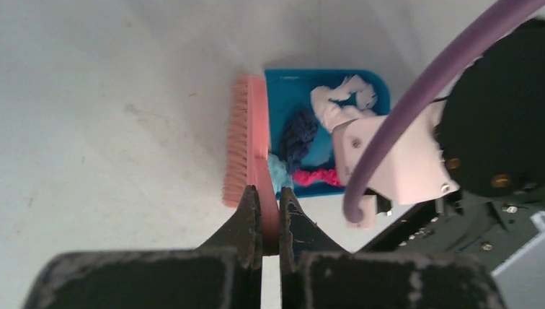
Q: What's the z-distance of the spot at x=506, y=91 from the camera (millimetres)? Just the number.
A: 98
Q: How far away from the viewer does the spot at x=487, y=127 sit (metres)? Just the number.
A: 0.102
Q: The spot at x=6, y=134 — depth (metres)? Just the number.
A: 0.265
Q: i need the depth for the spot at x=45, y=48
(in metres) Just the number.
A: 0.256
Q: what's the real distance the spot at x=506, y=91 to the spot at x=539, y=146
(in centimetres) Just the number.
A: 2.2
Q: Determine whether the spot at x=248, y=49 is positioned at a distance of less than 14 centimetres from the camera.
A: no
